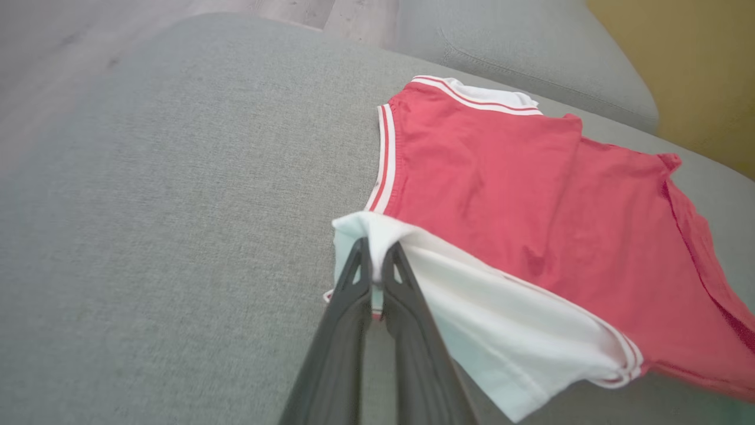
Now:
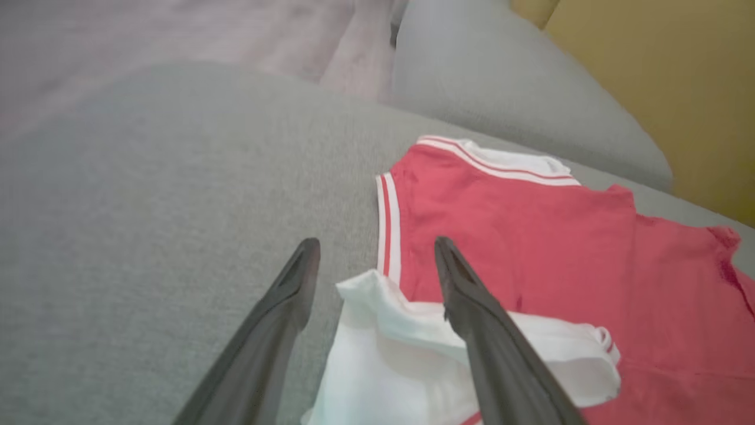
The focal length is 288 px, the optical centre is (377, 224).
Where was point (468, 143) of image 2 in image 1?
[454, 81]
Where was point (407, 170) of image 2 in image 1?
[402, 101]
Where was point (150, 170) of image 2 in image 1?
[212, 104]
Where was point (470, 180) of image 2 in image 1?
[452, 111]
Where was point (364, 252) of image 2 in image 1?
[369, 160]
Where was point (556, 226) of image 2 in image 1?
[515, 145]
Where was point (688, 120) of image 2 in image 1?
[681, 61]
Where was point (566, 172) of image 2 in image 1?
[533, 105]
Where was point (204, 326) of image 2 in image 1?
[269, 199]
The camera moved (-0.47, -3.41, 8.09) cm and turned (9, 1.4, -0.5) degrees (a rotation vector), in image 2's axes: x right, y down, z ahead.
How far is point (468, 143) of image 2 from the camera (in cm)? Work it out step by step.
Same point in image 1: (454, 81)
Lens distortion: small
Corrected for the turn = (454, 81) rotated by (-9, -1.4, 0.5) degrees = (443, 135)
Disparity in x = 443 - 468 = -25 px
Pixels from centre = 443 - 377 = 66 px
Depth = (focal length × move right - pixels from centre × move ahead) / disparity = (288 × (-0.47) - 66 × 8.09) / (-25) = (-135.36 - 533.94) / (-25) = -669.3 / (-25) = 26.8 cm
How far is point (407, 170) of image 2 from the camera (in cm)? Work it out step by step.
Same point in image 1: (402, 101)
Lens distortion: small
Corrected for the turn = (402, 101) rotated by (-9, -1.4, 0.5) degrees = (395, 152)
Disparity in y = 152 - 170 = -18 px
Pixels from centre = 152 - 224 = -72 px
Depth = (focal length × move down - pixels from centre × move ahead) / disparity = (288 × (-3.41) - (-72) × 8.09) / (-18) = (-982.08 - (-582.48)) / (-18) = -399.6 / (-18) = 22.2 cm
